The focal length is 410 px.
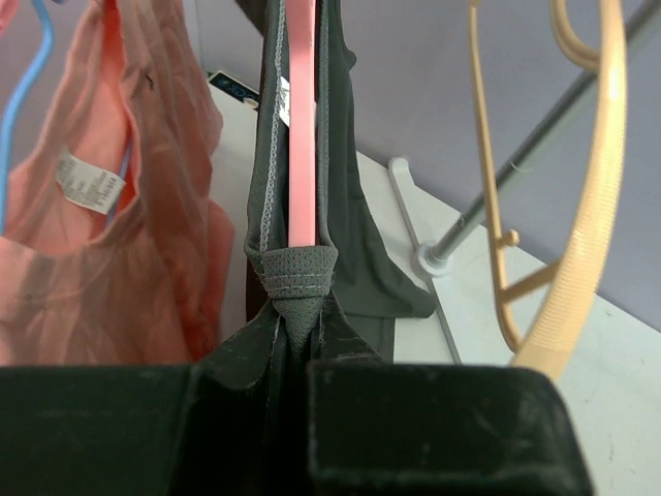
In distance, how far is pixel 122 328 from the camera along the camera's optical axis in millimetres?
256

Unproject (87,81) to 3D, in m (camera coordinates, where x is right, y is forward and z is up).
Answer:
(-0.130, 0.221, 0.094)

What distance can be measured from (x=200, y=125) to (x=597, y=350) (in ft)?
2.112

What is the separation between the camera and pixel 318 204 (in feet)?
0.388

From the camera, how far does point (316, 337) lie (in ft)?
0.328

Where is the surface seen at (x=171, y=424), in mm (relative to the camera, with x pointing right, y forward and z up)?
(-14, 37, -16)

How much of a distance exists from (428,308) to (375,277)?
0.099m

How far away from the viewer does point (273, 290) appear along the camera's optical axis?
0.110 m

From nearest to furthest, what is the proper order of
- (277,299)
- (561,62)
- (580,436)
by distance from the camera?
(277,299), (561,62), (580,436)

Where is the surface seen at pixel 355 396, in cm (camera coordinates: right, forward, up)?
(0.3, 3.3, -1.2)

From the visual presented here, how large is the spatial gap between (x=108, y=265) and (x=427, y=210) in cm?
53.4

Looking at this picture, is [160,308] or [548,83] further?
[548,83]

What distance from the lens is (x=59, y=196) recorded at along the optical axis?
203mm

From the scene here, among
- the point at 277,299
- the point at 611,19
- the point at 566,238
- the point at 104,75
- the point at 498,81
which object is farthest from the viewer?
the point at 566,238

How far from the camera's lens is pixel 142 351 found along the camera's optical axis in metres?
0.301

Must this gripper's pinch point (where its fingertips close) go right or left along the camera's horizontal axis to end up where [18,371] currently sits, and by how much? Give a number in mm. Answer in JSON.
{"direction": "left", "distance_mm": 21}

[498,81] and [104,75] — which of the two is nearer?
[104,75]

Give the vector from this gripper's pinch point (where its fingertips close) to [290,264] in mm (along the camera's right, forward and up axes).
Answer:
(-3, -42, 14)

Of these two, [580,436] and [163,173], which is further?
[580,436]

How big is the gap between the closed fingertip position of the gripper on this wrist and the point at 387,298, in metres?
0.412

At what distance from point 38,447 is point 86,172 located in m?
0.230

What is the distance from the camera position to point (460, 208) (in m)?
0.684

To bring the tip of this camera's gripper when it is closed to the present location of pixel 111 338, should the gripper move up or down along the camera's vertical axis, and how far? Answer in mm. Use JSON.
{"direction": "down", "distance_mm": 34}

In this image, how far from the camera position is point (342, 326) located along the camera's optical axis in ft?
0.345

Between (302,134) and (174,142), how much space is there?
0.261 meters

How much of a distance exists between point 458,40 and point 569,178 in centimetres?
23.5

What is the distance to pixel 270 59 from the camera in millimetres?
124
